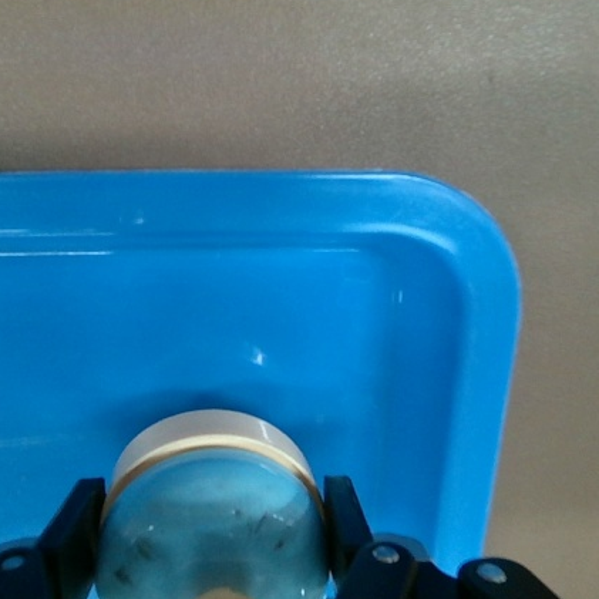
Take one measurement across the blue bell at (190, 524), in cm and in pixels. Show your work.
Real size: about 5.5 cm
Opposite edges: (101, 524), (325, 524)
Size in the image = 325 - 101 = 224 px
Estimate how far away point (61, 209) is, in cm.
12.6
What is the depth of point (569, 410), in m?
0.18
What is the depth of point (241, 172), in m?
0.12
